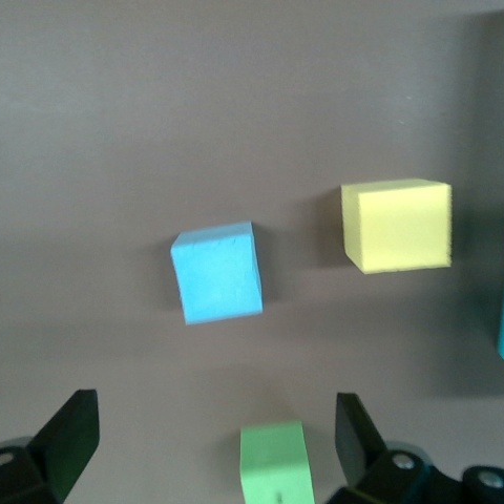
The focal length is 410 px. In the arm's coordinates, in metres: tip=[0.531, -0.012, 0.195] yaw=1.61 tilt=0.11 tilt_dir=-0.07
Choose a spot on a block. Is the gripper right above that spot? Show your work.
Block: at (215, 263)
Going straight down, the gripper lands at: (233, 289)
Offset right in the image ≈ -0.012 m
Offset up in the image ≈ 0.020 m
Image right, in the arm's axes = (cos(yaw), sin(yaw)) = (cos(1.61), sin(1.61)) = (-0.039, 0.999)
Image up, in the arm's axes = (-sin(yaw), cos(yaw)) = (-0.999, -0.039)
Move = offset right × image right + offset up × image up = -0.012 × (-0.039, 0.999) + 0.020 × (-0.999, -0.039) = (-0.020, -0.013) m
New position = tip + move = (0.531, -0.012) + (-0.020, -0.013) = (0.511, -0.025) m
Length of the move = √((-0.020)² + (-0.013)²) = 0.024 m
Lined up (within 0.02 m)? 0.024 ≥ 0.02, so no
